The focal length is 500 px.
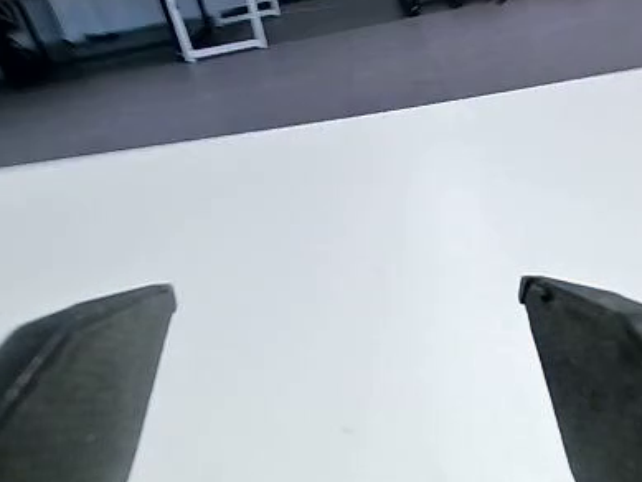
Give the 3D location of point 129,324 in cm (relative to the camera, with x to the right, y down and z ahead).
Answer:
(-3.2, 1.4, 8.8)

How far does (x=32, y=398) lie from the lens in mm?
64

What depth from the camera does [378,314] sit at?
22.0 cm

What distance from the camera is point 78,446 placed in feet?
0.235

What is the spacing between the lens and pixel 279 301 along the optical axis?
24.3 centimetres

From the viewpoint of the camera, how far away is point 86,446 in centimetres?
7.4

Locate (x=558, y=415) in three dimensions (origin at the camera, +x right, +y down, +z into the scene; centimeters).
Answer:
(4.3, 3.1, 8.7)

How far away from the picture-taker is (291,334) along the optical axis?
0.224 metres

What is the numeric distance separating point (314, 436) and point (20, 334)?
0.128 meters

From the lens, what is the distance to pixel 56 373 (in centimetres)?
6.8

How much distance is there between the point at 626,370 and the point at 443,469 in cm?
11.0

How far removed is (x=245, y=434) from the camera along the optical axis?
189 mm

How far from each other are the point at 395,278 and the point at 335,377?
0.198 ft

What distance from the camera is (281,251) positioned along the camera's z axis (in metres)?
0.277

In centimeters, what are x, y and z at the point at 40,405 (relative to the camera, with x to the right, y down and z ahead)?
(-3.4, 2.0, 6.5)

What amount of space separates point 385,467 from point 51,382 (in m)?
0.126
